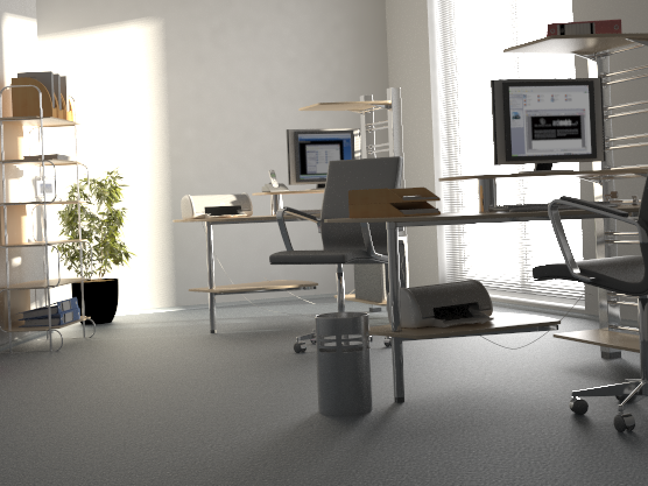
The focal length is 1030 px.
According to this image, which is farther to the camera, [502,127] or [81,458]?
[502,127]

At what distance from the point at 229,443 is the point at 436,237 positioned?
16.3ft

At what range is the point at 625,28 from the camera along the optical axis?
19.4 ft

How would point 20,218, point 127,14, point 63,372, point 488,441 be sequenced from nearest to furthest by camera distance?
point 488,441, point 63,372, point 20,218, point 127,14

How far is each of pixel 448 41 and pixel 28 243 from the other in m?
3.59

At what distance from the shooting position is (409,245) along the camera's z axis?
28.9 feet

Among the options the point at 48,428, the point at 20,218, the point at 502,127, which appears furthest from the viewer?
the point at 20,218

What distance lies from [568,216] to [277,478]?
167 centimetres

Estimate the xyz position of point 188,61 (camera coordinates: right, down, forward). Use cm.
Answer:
(-109, -146, 837)

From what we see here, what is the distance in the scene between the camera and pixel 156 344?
6.30 meters

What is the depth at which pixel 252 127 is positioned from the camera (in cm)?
857

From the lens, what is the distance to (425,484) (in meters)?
2.91

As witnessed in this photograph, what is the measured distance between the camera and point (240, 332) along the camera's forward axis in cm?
666

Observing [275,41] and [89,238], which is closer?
[89,238]

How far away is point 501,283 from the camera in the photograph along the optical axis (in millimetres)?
7715

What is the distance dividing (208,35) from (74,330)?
105 inches

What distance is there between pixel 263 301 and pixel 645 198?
558cm

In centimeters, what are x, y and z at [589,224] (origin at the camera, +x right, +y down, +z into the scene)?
(166, -11, 636)

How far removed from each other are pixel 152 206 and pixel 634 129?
3989mm

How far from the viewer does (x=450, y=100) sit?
8.26 m

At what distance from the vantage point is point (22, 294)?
261 inches

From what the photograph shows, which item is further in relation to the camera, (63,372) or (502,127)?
(63,372)

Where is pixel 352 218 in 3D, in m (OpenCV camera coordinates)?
(0.12, -0.10, 4.22)
